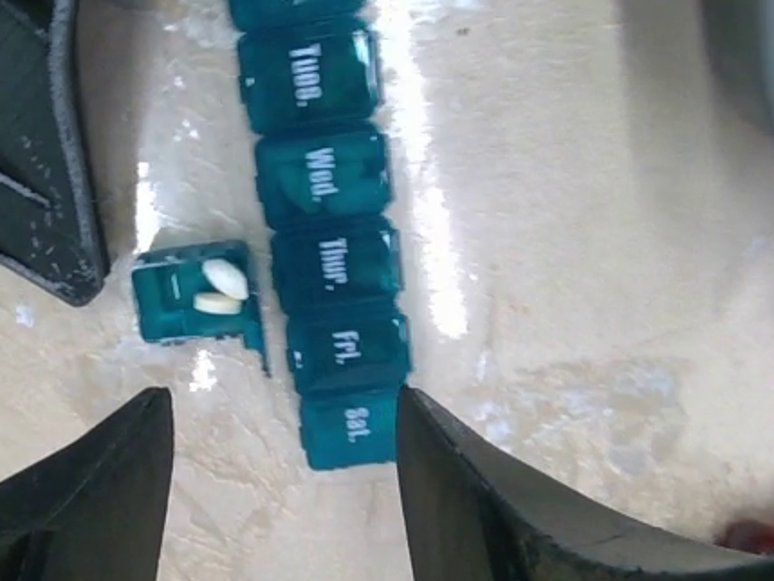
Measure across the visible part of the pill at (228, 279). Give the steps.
Actual span ≈ 1.7 cm
Endpoints: (209, 260), (246, 297)
Span in pixels = sqrt((246 - 209)^2 + (297 - 260)^2) = 52 px
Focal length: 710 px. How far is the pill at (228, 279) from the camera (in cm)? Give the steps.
Distance from the camera = focal length * actual span / span in pixels = 710 * 1.7 / 52 = 23.2 cm
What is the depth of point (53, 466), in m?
0.10
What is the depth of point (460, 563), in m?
0.09
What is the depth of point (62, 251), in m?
0.21
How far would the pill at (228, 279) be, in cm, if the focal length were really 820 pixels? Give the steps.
Distance from the camera = focal length * actual span / span in pixels = 820 * 1.7 / 52 = 26.8 cm
